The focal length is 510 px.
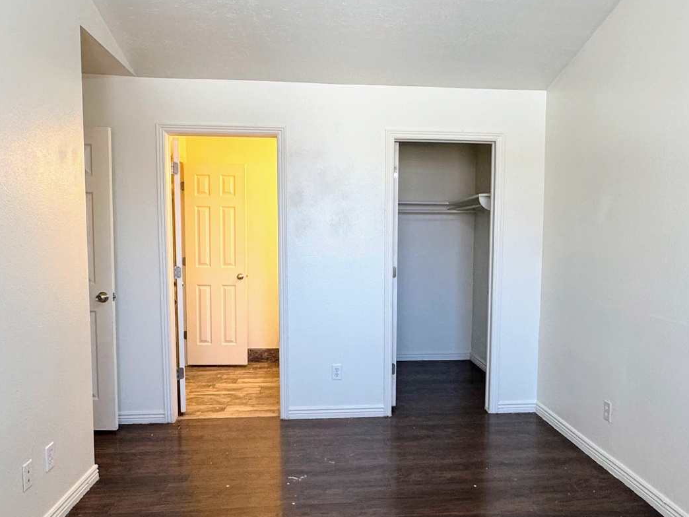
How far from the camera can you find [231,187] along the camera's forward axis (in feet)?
16.5

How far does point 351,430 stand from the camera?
3404 millimetres

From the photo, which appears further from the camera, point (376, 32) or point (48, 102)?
point (376, 32)

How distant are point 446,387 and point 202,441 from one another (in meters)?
2.09

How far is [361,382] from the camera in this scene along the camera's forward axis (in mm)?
3628

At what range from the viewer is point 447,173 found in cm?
509

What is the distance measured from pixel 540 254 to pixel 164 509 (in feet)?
9.32

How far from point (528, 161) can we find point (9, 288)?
313 centimetres

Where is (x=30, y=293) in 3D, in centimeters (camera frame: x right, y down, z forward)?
(-128, 16, 217)

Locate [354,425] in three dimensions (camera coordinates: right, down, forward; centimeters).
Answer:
(8, 118, 348)

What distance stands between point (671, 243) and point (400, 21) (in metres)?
1.82

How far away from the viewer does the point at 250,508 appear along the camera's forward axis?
245cm

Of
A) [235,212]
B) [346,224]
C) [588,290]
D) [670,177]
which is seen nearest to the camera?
[670,177]

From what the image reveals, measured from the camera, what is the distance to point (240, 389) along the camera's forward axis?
442 cm

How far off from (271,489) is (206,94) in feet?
8.09

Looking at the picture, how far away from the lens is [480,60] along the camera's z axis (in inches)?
126

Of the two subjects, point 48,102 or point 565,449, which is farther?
point 565,449

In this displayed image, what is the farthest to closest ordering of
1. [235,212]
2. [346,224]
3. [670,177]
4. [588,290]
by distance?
[235,212] > [346,224] > [588,290] > [670,177]

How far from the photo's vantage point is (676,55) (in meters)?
2.23

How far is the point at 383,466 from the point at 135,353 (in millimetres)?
1842

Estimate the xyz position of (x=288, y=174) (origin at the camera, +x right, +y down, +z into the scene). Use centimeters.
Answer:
(-36, -54, 347)

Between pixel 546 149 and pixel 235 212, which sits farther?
pixel 235 212

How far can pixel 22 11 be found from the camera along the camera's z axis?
213cm
